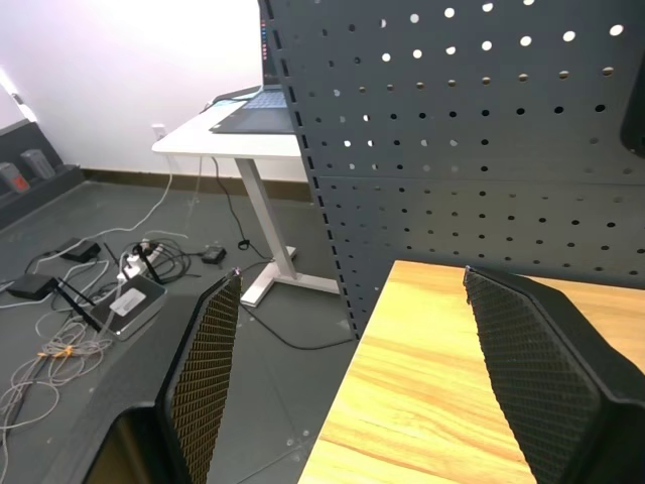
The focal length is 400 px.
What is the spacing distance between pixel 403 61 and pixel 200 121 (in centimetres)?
92.0

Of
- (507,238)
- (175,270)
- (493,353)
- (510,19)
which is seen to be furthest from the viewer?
(175,270)

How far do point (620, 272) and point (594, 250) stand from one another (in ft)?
0.103

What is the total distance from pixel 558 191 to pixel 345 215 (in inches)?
8.03

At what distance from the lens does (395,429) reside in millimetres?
287

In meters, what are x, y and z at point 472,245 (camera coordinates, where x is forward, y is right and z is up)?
(0.389, 0.145, -0.001)

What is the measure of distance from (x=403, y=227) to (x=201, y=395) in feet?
1.172

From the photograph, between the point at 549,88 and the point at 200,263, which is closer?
the point at 549,88

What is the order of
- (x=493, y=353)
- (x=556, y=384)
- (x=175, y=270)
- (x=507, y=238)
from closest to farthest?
(x=556, y=384), (x=493, y=353), (x=507, y=238), (x=175, y=270)

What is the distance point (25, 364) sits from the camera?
1.377 m

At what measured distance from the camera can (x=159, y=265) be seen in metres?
1.676

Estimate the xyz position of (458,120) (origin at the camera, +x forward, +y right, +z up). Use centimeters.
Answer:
(31.3, 10.6, 9.7)

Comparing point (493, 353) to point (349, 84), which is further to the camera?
point (349, 84)

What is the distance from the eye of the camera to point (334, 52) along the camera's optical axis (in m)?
0.319

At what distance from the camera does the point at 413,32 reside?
284mm

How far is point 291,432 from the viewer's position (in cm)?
101.0

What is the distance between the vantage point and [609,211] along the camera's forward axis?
0.312 m

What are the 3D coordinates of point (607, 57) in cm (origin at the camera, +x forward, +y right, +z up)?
(24.7, 17.7, 11.7)

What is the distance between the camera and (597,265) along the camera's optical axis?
347 millimetres

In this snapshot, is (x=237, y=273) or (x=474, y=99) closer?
(x=237, y=273)

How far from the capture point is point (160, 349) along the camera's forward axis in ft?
0.223

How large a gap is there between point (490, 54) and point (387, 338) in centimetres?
23.7

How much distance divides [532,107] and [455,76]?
0.059m
